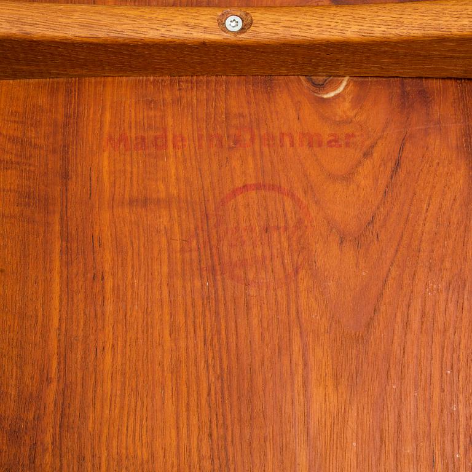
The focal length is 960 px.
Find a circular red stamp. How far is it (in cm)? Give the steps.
Position in the image: (260, 235)
Edges: (255, 284), (265, 183)
Apparent span = √((265 - 255)² + (284 - 183)²) = 101 px
Real span ≈ 4.8 cm
Depth = focal length × real span / apparent span = 960 × 4.8 / 101 = 45.6 cm
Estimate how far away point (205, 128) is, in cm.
46.8
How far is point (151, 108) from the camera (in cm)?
46.9
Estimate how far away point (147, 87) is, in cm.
47.1
